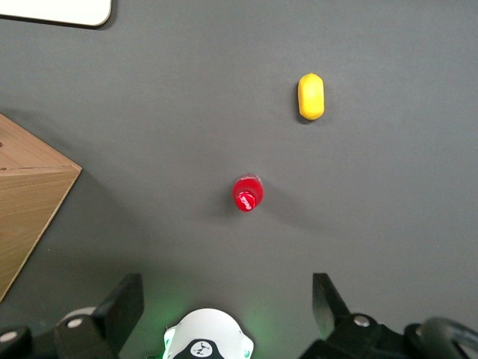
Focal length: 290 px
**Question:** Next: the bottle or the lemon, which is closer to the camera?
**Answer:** The bottle.

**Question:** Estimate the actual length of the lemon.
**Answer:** Roughly 8.3 cm.

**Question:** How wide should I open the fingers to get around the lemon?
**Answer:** 4.5 cm wide.

